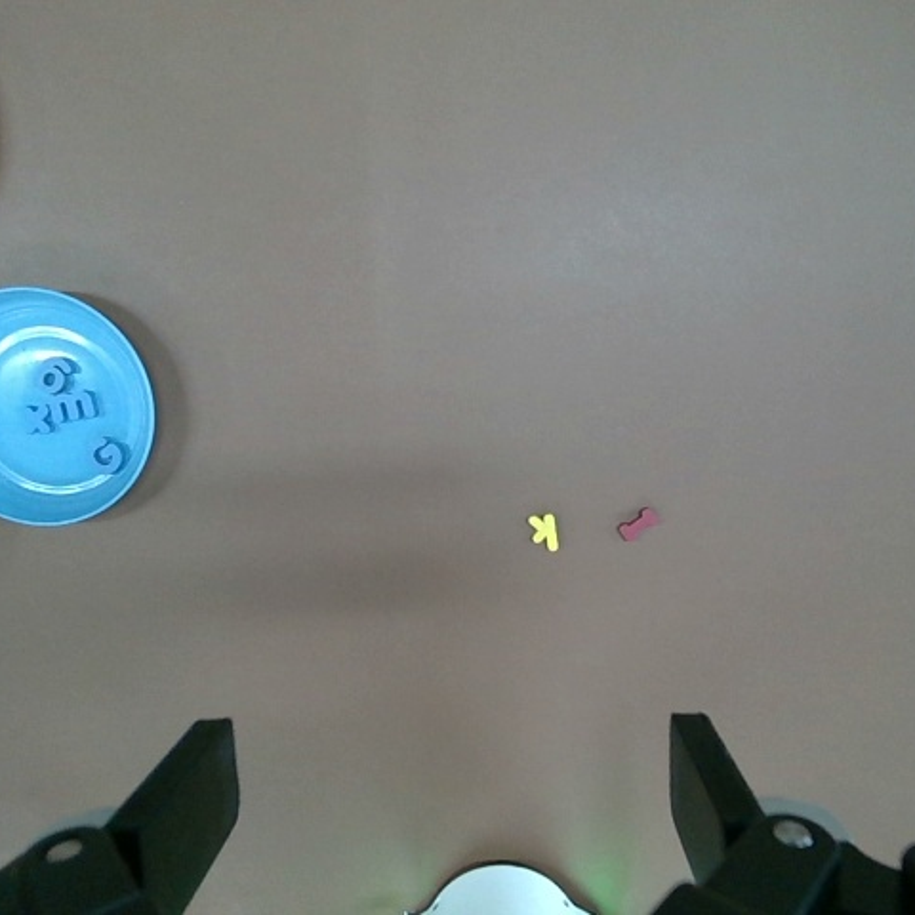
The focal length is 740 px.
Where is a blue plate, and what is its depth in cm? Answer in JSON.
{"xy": [33, 399], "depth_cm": 62.0}
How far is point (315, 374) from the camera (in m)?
0.627
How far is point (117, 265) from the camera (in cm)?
61.2
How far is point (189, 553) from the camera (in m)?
0.655
